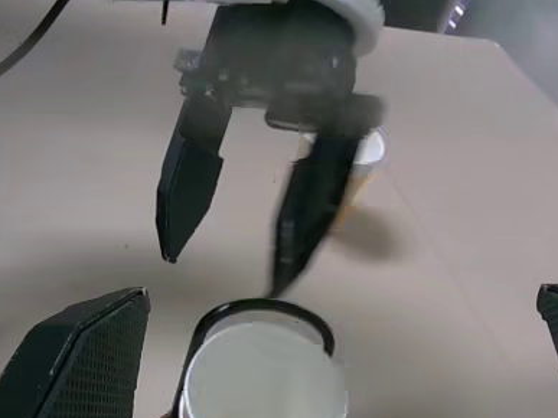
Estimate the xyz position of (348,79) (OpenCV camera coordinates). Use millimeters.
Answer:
(23, -42, 191)

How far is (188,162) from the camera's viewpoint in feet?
0.77

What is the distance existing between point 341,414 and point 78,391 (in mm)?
188

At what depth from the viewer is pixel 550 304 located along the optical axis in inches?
3.87

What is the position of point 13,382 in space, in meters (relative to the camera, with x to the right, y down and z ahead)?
(-0.032, 0.021, 0.067)

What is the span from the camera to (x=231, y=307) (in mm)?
268

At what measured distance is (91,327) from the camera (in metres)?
0.08

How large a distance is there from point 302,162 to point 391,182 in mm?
390

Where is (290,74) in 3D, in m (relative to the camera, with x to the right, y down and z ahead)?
(0.004, -0.043, 0.186)

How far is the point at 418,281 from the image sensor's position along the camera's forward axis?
0.49 meters

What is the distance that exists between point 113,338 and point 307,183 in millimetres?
120

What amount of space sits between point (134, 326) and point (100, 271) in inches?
12.65

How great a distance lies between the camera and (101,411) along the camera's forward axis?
0.257 feet

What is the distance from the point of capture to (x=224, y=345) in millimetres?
244

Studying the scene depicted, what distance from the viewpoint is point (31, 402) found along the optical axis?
6.3cm

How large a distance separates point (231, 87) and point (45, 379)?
150 millimetres

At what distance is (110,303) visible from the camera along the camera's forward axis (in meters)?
0.09
